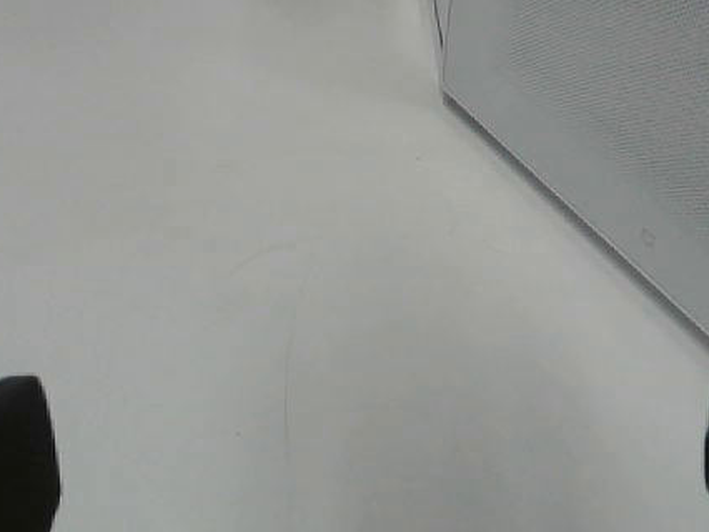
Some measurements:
Next: depth of pixel (135,180) minus depth of pixel (653,221).
~84 mm

Along the viewing direction, how far away is pixel (285,22)?
~584 mm

What's the depth of pixel (228,98) in this frame?
~533 mm

Tell me the distance from the viewpoint to pixel (180,246).
~453 mm

Is it pixel (453,118) or pixel (290,310) that's closer to the camera?
pixel (290,310)

I want to know how far pixel (228,98) is from pixel (180,246).
~127 mm

